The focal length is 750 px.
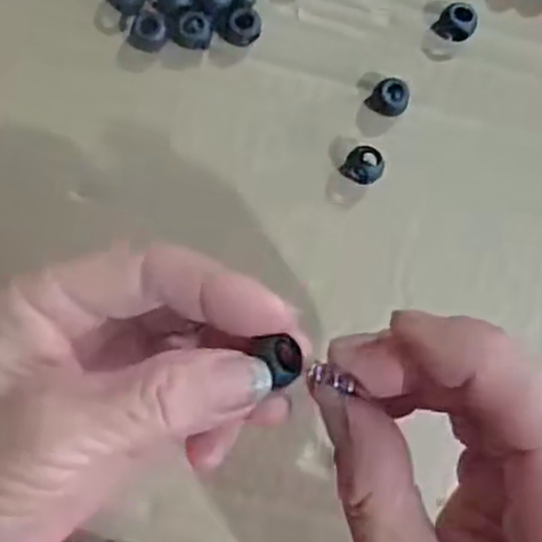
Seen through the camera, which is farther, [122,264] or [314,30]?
[314,30]

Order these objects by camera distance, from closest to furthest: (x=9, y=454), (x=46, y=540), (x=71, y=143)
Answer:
(x=9, y=454)
(x=46, y=540)
(x=71, y=143)

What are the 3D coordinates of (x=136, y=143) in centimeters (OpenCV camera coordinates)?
(-5.7, -5.4, 31.4)

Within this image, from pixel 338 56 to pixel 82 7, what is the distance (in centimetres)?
11.0

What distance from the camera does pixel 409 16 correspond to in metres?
0.325

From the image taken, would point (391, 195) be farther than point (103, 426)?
Yes

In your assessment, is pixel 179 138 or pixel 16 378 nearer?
pixel 16 378

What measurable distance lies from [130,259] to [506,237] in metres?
0.187

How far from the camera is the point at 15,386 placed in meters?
0.194

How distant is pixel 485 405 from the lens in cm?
15.9

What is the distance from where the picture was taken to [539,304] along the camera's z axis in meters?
0.320

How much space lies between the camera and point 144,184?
0.313 meters

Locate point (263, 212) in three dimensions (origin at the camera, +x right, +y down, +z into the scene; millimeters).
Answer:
(-3, -25, 317)

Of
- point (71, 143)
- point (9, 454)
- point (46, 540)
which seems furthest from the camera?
point (71, 143)

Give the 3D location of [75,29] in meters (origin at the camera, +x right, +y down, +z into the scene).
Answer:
(-0.082, -0.101, 0.313)

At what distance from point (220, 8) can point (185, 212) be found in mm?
85

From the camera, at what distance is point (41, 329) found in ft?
0.661

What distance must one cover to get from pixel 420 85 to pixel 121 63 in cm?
12.7

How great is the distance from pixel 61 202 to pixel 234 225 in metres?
0.072

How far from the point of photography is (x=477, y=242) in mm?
323

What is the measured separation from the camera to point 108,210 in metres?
0.310

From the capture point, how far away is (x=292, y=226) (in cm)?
31.6

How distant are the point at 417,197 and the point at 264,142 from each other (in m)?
0.069
